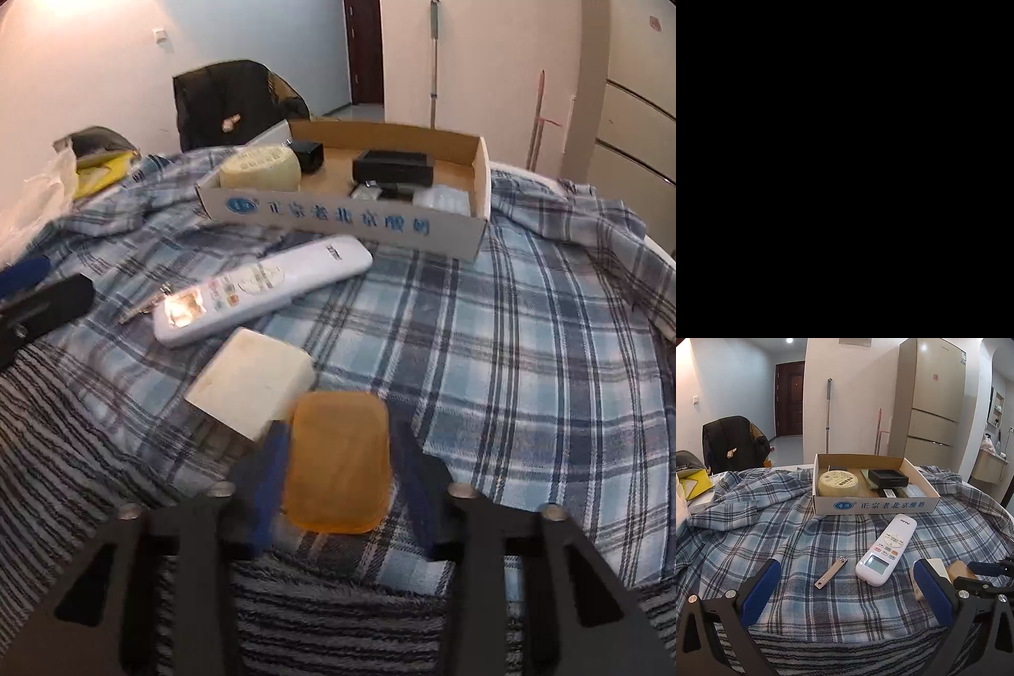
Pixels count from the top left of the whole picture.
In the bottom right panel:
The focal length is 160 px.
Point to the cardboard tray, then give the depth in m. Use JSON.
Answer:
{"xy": [873, 506], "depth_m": 0.259}

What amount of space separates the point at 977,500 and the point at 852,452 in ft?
4.944

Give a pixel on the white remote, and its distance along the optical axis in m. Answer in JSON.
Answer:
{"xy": [886, 550], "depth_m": 0.193}

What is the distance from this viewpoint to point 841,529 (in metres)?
0.243

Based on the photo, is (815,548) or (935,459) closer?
(815,548)

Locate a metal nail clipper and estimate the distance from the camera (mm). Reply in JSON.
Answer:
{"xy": [831, 573], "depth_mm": 177}

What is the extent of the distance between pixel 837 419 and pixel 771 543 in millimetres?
1567

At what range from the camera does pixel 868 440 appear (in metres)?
1.598

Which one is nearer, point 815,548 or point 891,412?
point 815,548

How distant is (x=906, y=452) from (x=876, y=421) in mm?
524

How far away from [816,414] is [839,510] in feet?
4.994

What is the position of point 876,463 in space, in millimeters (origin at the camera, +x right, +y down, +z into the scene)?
(81, -114, 406)

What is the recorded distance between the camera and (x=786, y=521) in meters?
0.242

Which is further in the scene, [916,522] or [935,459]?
[935,459]

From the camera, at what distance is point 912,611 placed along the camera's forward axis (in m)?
0.138

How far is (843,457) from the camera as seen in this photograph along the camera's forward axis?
1.267ft

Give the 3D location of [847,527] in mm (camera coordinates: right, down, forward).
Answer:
(4, 31, 247)

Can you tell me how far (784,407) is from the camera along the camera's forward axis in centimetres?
333.1

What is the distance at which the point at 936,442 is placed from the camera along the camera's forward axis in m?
1.167

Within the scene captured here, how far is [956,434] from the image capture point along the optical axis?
1103 millimetres
